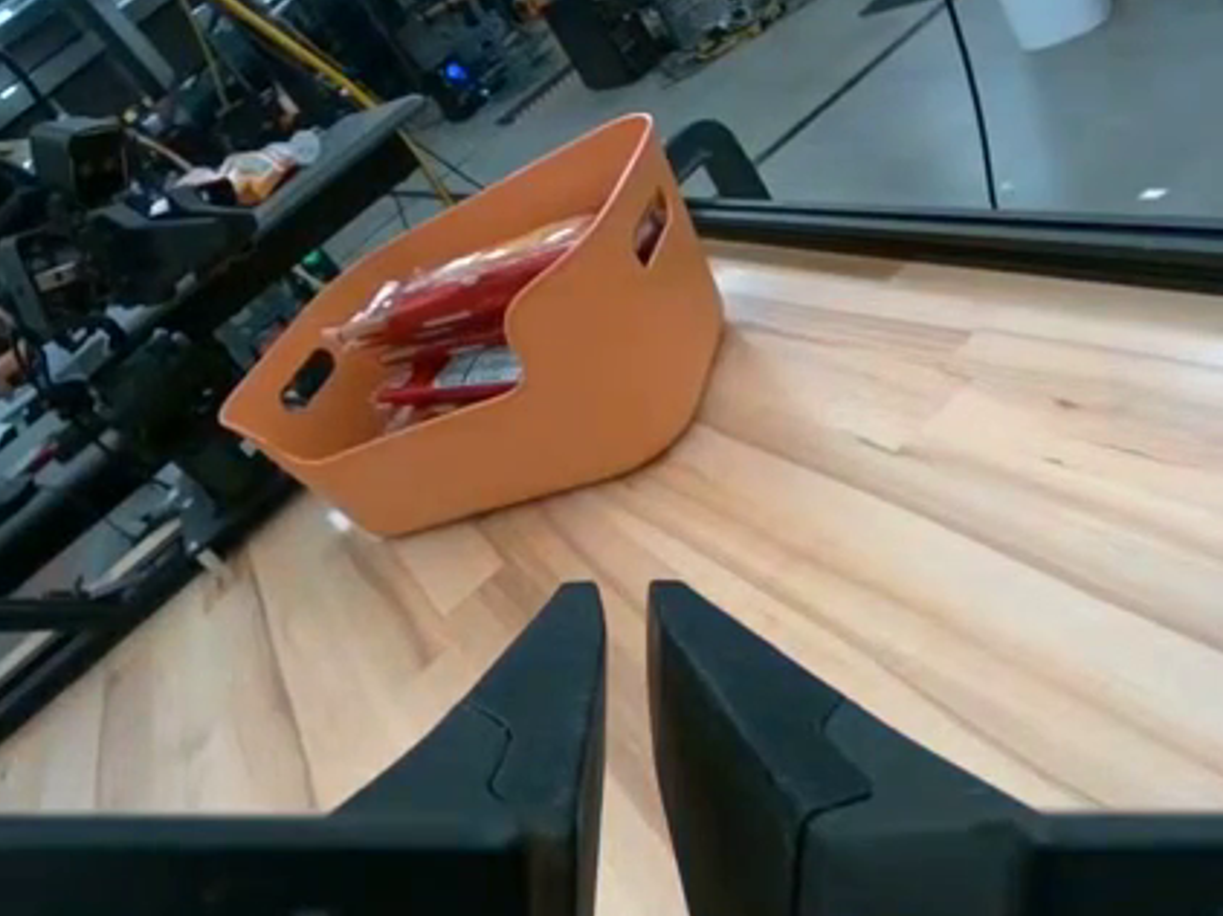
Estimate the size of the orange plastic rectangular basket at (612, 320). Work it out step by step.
Actual size ≈ 25.2 cm
Edge pixels: (296, 474), (702, 250)
Size in pixels = √((702 − 296)² + (474 − 250)²) = 464 px
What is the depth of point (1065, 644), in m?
0.270
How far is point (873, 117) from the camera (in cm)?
276.5
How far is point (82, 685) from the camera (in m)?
0.689
